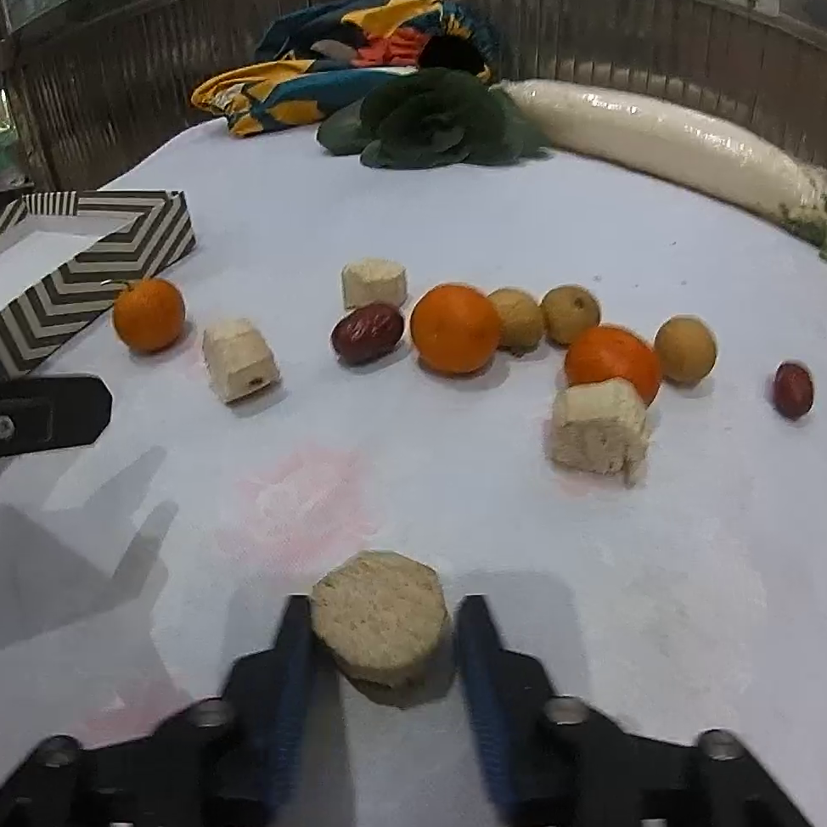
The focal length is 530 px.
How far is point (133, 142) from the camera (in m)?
0.76
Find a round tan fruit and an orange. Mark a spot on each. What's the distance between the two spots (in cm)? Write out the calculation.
Round tan fruit: pixel (572, 309), depth ≈ 18.0 cm
Orange: pixel (454, 324), depth ≈ 16.7 cm
Offset across the image ≈ 5.0 cm
Depth offset = 18.0 - 16.7 = 1.3 cm
Distance = √(offset across the image² + depth offset²) = √(5.0² + 1.3²) = 5.2 cm
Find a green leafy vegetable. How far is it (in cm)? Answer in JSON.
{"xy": [430, 118], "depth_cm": 32.9}
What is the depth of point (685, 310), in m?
0.21
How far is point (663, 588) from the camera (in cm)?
12.9
